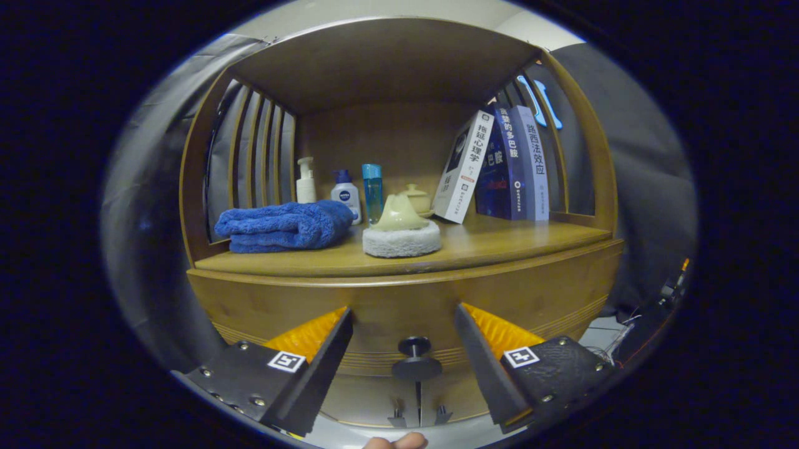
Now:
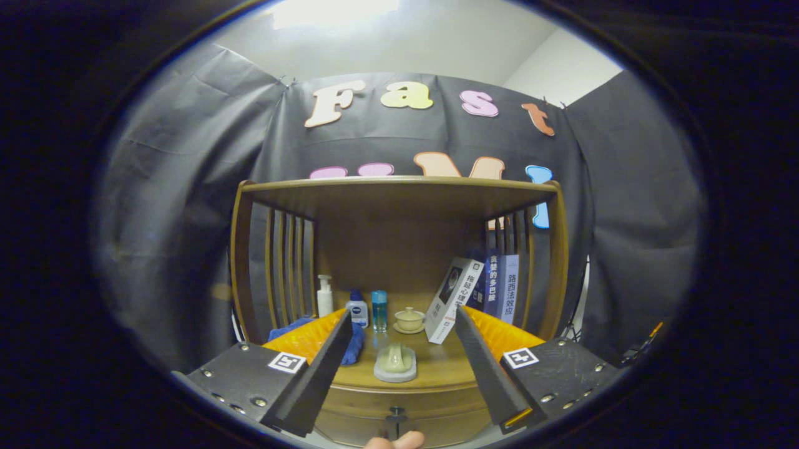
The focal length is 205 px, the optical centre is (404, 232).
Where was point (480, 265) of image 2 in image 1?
[490, 117]
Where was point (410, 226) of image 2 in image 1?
[403, 108]
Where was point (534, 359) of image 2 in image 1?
on the gripper
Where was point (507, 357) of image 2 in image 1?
on the gripper
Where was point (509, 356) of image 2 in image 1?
on the gripper
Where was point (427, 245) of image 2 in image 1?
[424, 125]
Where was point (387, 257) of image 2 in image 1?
[380, 139]
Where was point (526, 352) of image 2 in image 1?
on the gripper
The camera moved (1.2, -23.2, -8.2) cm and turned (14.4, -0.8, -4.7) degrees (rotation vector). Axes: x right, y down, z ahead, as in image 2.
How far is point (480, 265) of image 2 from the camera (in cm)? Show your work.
In image 1: (490, 117)
Lens distortion: too large to triangulate
Estimated depth: about 42.6 cm
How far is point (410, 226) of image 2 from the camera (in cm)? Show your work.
In image 1: (403, 108)
Lens distortion: too large to triangulate
Estimated depth: about 60.8 cm
